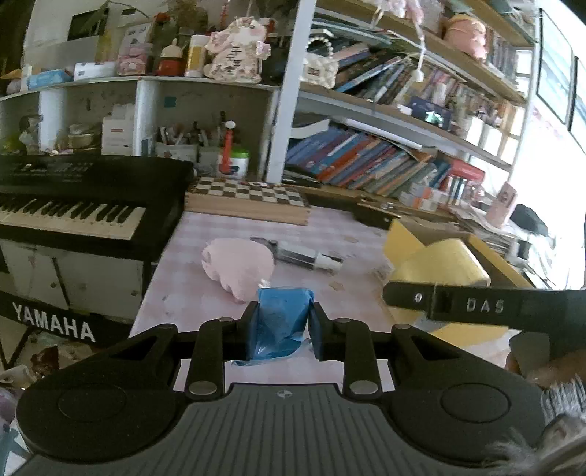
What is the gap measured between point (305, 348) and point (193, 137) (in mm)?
729

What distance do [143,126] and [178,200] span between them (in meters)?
0.35

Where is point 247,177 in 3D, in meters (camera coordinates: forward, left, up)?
(0.796, 0.106, 0.197)

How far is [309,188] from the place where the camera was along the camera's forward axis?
2.509 ft

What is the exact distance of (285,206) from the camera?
0.60 metres

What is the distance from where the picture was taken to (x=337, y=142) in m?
0.77

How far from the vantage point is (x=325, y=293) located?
1.402ft

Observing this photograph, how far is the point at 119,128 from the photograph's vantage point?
666 millimetres

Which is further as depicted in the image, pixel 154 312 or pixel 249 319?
pixel 154 312

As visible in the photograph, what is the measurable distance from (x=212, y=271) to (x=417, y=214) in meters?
0.74

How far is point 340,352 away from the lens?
0.315 ft

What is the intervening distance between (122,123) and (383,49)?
0.81m

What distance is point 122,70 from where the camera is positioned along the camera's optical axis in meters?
0.56

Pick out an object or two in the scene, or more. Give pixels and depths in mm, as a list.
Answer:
- blue plastic packet (282, 322): 135 mm
- black Yamaha keyboard (77, 201): 487 mm
- pink plush toy (240, 265): 354 mm
- wooden chessboard box (248, 200): 588 mm
- pen holder (176, 149): 762 mm
- pink checked table (190, 278): 394 mm

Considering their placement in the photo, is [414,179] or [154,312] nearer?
[154,312]

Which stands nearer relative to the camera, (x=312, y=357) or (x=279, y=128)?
(x=312, y=357)

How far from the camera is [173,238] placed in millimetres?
478

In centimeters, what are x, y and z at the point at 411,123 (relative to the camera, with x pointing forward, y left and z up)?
(70.3, -38.8, 36.0)
